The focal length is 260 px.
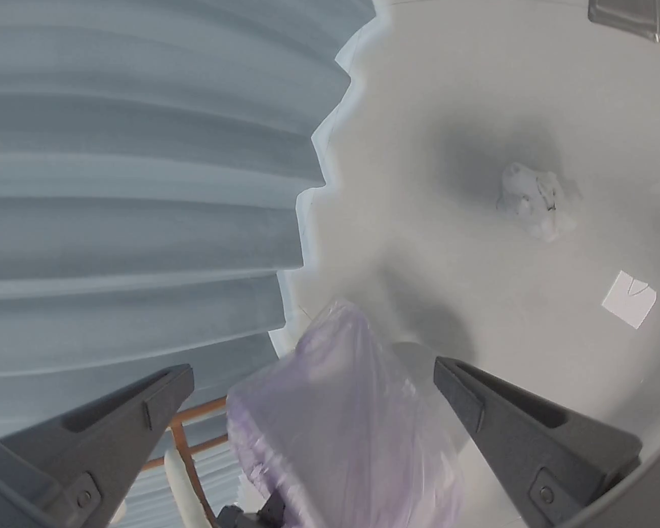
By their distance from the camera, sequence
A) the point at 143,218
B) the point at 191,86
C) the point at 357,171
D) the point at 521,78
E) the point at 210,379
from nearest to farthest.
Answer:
the point at 521,78 < the point at 191,86 < the point at 143,218 < the point at 357,171 < the point at 210,379

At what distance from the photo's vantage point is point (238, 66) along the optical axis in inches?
13.64

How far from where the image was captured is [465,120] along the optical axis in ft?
1.172

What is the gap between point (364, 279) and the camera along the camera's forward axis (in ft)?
1.849

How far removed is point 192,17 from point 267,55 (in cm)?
13.9

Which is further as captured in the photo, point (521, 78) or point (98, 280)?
point (98, 280)

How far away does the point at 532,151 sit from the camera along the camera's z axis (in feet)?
0.971

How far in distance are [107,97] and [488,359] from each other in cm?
75.5

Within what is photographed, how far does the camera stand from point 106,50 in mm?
218

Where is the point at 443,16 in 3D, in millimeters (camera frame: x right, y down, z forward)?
(214, -439, 329)

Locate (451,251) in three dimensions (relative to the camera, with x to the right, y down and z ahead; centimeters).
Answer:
(20.3, -1.9, 41.4)

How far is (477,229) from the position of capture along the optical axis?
37.7cm

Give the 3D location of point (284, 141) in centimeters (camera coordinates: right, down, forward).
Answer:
(-9.7, -26.2, 52.1)

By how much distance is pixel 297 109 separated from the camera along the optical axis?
492 mm

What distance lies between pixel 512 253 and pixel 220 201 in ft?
1.818

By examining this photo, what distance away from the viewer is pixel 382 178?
0.495m

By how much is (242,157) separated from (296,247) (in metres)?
0.277

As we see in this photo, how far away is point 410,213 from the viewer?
46.3 centimetres

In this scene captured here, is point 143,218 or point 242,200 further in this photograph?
point 242,200

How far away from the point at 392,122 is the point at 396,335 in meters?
0.422

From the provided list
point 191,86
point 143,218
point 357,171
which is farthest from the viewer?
point 357,171

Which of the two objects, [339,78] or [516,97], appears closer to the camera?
[516,97]

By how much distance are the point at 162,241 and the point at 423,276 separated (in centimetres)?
49.3
